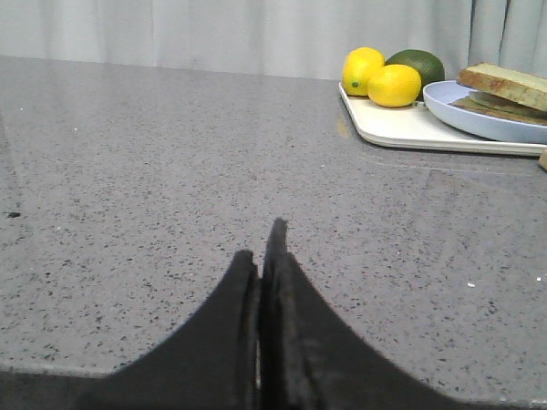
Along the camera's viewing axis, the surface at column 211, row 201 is 33 cm out.
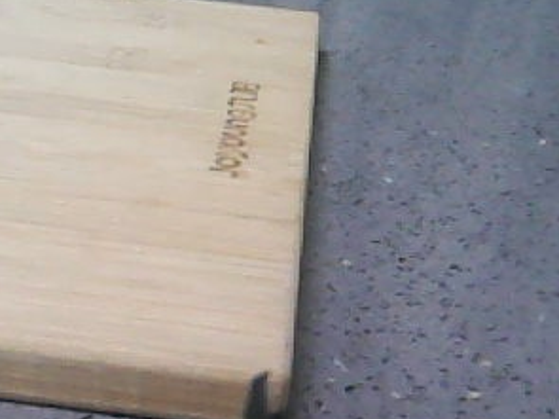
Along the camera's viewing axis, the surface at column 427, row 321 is 25 cm out.
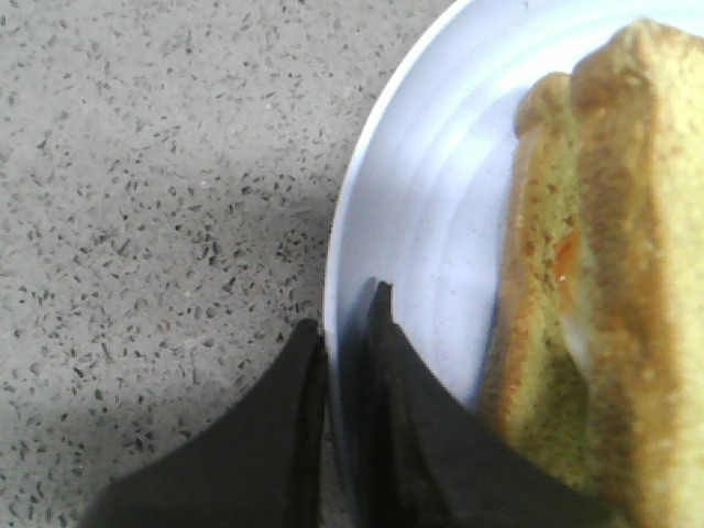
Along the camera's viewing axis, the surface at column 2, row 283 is 14 cm out.
